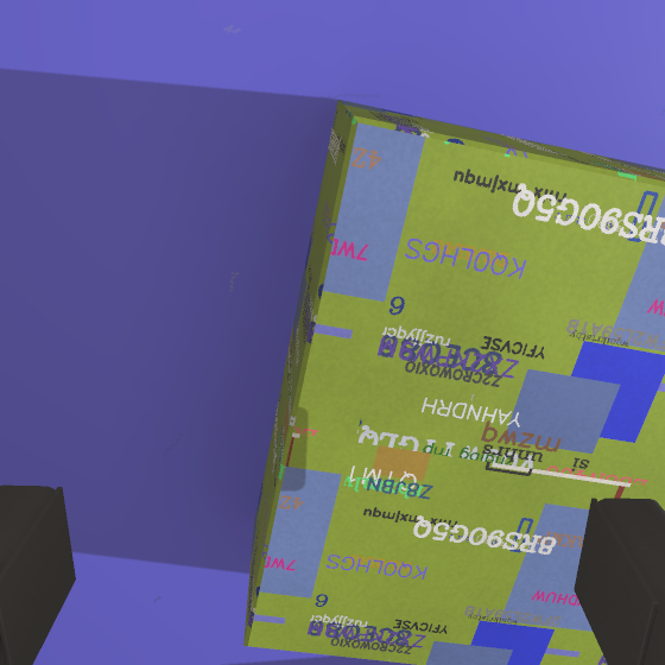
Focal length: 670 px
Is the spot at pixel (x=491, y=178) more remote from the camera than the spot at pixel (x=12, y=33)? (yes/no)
no
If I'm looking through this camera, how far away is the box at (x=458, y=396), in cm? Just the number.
11.7
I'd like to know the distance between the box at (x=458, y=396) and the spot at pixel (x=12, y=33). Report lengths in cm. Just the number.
10.7
